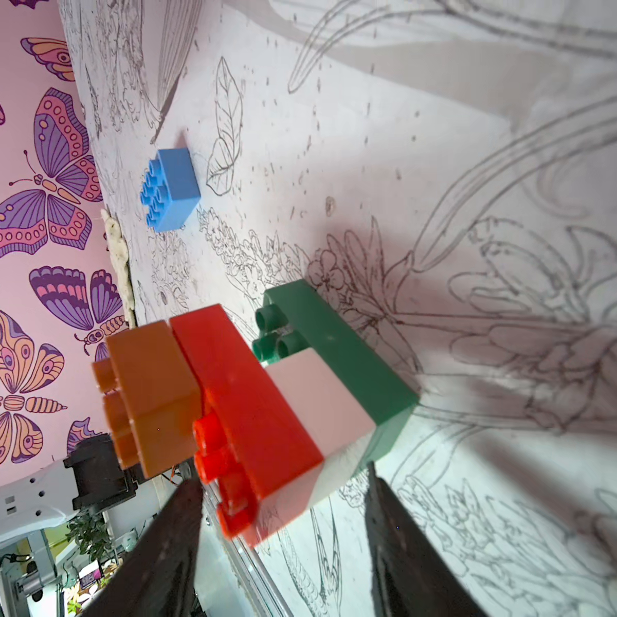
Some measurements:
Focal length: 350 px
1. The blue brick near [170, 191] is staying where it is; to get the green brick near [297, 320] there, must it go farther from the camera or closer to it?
farther
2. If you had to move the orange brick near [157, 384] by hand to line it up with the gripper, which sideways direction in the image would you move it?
right
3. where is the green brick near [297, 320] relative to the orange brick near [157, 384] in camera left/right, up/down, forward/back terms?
right 4.2 centimeters, then up 1.6 centimeters, then forward 2.8 centimeters
